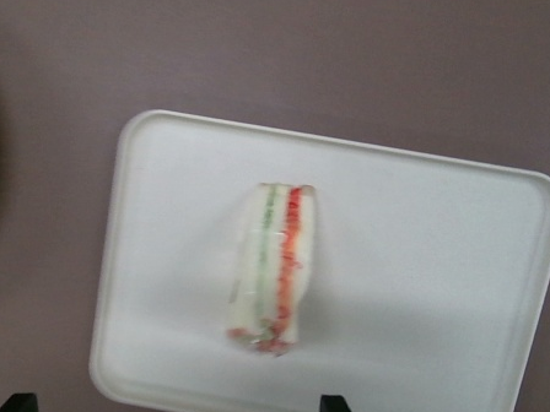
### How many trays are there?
One tray.

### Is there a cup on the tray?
No, there isn't.

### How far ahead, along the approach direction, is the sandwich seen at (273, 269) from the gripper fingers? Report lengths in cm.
About 23.1 cm

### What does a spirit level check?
It checks whether a surface is perfectly horizontal or vertical.

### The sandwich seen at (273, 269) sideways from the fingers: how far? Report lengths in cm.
5.9 cm right

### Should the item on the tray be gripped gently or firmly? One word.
Gently

